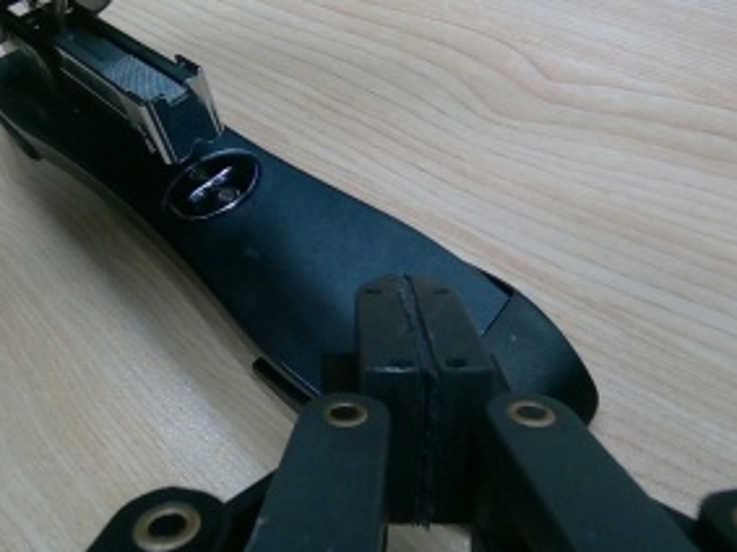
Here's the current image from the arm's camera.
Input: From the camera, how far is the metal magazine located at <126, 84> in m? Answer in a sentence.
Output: The distance from the camera to the metal magazine located at <126, 84> is 0.140 meters.
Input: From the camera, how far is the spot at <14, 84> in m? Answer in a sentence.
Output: The distance from the camera to the spot at <14, 84> is 0.192 meters.
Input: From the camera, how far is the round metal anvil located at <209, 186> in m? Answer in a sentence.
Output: The distance from the camera to the round metal anvil located at <209, 186> is 0.153 meters.
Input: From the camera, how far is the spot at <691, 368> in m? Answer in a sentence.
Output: The distance from the camera to the spot at <691, 368> is 0.123 meters.
